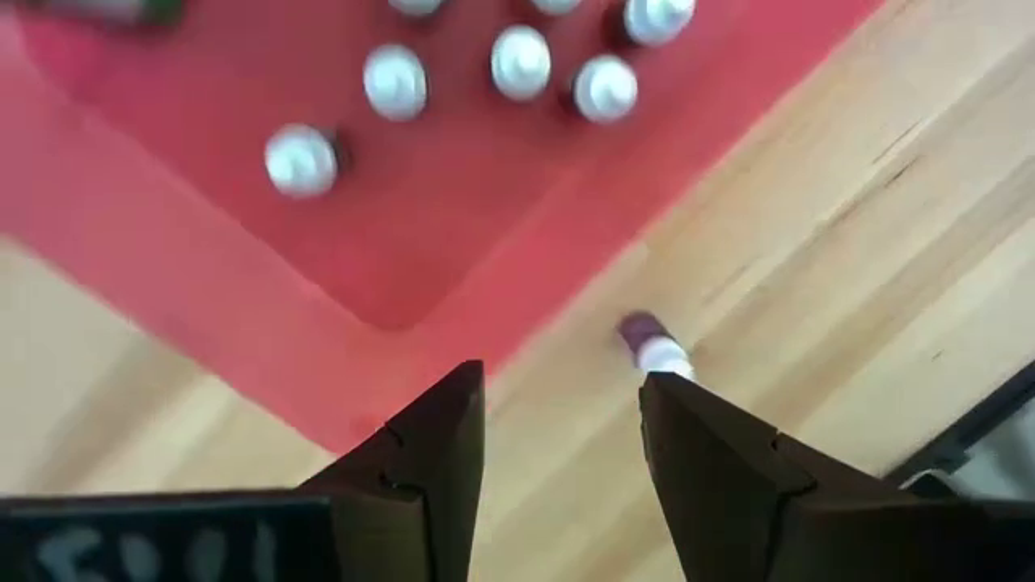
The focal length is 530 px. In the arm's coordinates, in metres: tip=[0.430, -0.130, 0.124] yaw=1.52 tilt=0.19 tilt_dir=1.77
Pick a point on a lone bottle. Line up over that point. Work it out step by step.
Lone bottle: pixel (654, 343)
Spot straight below the gripper: (499, 263)
Error right in the picture ~ 0.061 m
Error up in the picture ~ -0.032 m
Picture right, in the arm's axes = (cos(yaw), sin(yaw)) = (cos(1.52), sin(1.52)) = (0.051, 0.999)
Picture up, in the arm's axes = (-sin(yaw), cos(yaw)) = (-0.999, 0.051)
Move = error right * picture right + error up * picture up = 0.061 * (0.051, 0.999) + (-0.032) * (-0.999, 0.051) = (0.035, 0.059) m
Target = tip + move = (0.430, -0.130) + (0.035, 0.059) = (0.465, -0.071) m
Length of the move = sqrt(0.035**2 + 0.059**2) = 0.069 m
Lined up before the move (within 0.02 m)? 0.069 >= 0.02, so no
